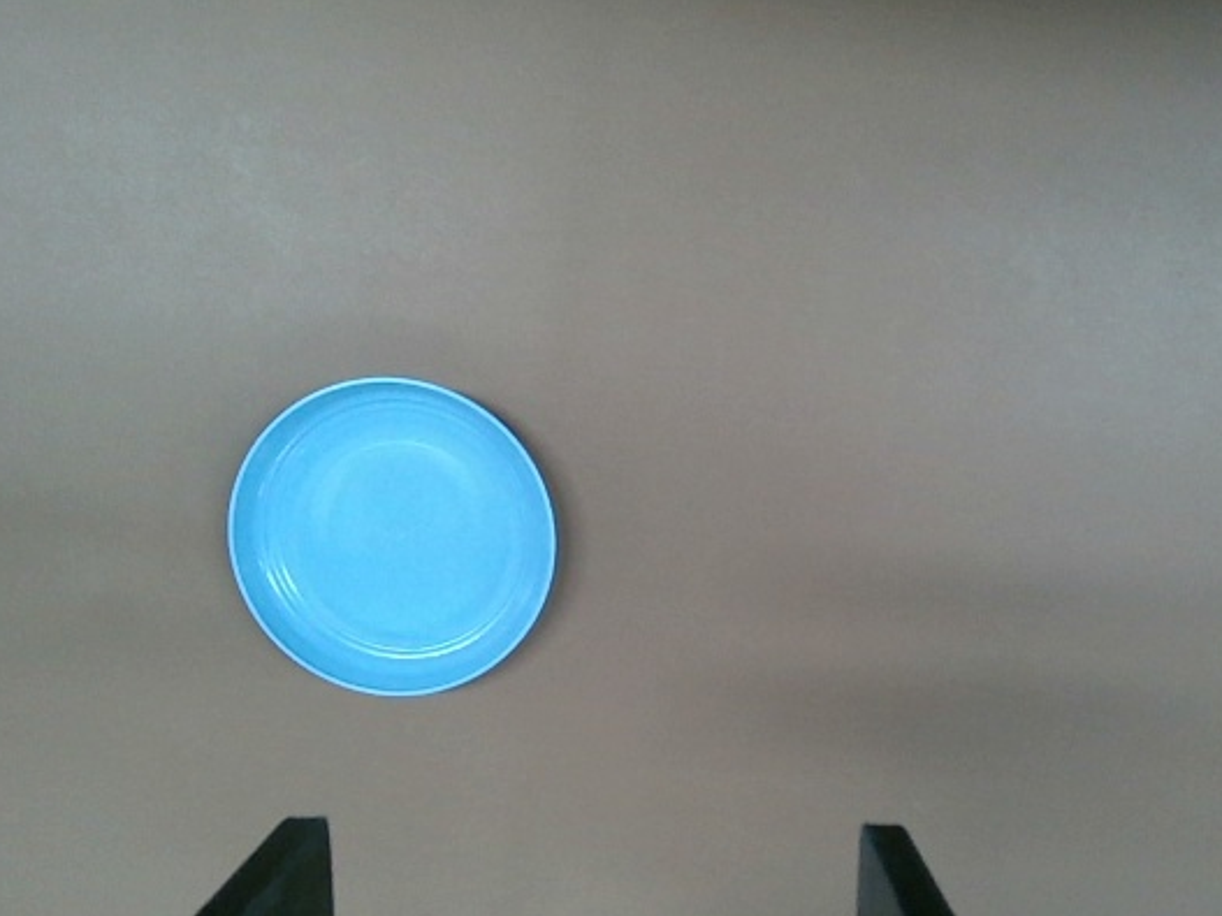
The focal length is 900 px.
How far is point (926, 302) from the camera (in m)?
0.56
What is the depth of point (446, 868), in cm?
61.1
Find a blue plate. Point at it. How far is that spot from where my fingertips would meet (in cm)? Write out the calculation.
Where the fingertips would meet: at (602, 840), depth ≈ 16.4 cm
Blue plate: at (390, 511), depth ≈ 56.4 cm
Ahead = object depth - fingertip depth = 56.4 - 16.4 = 40.0 cm
Right of the fingertips ≈ -16.0 cm
Down from the fingertips ≈ -6.1 cm
Distance = sqrt(ahead^2 + right^2 + down^2) = sqrt(40.0^2 + (-16.0)^2 + (-6.1)^2) = 43.5 cm
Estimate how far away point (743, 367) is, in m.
0.56
